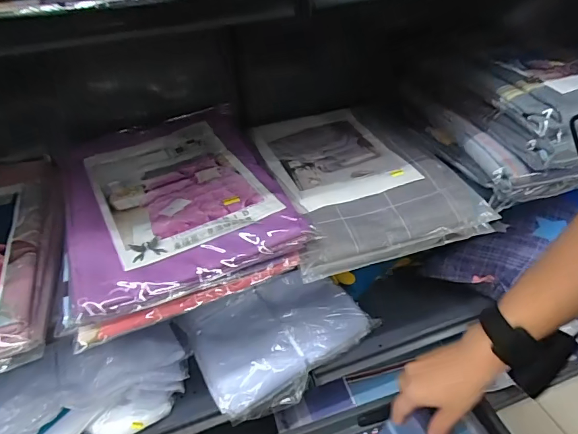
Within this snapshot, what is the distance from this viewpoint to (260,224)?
0.51 meters

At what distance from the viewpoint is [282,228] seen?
0.50 meters

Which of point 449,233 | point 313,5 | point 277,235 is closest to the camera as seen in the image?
point 313,5

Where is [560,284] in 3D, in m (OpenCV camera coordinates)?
(0.241, 0.059, 0.362)

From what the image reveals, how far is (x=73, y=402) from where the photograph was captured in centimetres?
64.8

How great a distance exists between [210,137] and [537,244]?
0.66 m

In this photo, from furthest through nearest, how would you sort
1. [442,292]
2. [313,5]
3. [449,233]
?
[442,292] > [449,233] > [313,5]

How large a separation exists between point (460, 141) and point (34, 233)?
67.1cm

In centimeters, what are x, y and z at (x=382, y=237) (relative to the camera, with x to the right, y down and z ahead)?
(12.8, 2.8, 55.6)

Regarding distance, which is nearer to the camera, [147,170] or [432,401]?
[432,401]

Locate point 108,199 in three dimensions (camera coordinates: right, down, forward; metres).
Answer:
(-0.245, -0.023, 0.554)

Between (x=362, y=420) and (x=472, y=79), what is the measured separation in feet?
1.85

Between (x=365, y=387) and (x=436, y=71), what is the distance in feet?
2.37

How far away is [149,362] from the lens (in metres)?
0.68

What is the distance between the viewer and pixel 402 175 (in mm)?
630

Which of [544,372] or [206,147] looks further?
[206,147]

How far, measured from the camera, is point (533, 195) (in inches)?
24.76

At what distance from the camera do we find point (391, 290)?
0.90 m

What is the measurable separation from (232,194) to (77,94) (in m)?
0.39

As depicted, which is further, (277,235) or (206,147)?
(206,147)

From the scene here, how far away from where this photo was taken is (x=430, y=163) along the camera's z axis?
2.140 feet

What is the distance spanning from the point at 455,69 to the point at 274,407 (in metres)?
0.69

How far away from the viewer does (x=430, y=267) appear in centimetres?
87.7
